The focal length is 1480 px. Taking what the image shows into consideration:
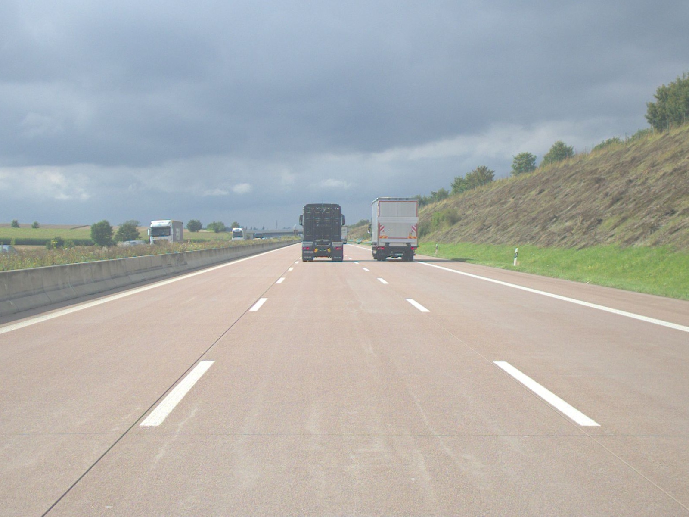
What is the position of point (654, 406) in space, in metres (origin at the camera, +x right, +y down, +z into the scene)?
(2.81, 1.32, 13.37)

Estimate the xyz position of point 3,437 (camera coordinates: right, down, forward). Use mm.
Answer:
(-2578, 1340, 11152)

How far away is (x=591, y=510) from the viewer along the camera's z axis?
8287mm

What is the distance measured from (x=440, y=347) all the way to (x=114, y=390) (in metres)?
6.65

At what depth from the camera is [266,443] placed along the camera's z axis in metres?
10.9

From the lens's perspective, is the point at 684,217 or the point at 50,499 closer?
the point at 50,499

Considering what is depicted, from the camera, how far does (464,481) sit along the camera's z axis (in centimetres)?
921

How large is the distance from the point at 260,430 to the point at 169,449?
47.0 inches

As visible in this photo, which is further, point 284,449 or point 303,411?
point 303,411

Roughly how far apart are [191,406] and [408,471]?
392 centimetres

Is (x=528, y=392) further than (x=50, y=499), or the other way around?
(x=528, y=392)

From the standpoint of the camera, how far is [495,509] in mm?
8301

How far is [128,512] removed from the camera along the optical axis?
8.08 m

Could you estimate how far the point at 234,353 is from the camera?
18.7 metres

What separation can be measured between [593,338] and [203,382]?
8.61 m

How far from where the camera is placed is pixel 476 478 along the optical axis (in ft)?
31.0

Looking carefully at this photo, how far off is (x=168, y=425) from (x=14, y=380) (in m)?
4.04

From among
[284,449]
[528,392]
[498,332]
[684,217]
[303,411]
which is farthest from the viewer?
[684,217]

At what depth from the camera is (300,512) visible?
8103 mm

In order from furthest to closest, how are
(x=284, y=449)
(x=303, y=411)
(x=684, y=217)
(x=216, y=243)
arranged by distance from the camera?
(x=216, y=243)
(x=684, y=217)
(x=303, y=411)
(x=284, y=449)

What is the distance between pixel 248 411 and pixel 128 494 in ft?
13.3

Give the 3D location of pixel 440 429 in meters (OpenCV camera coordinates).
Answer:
(0.76, 1.34, 11.66)

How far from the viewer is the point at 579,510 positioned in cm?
830
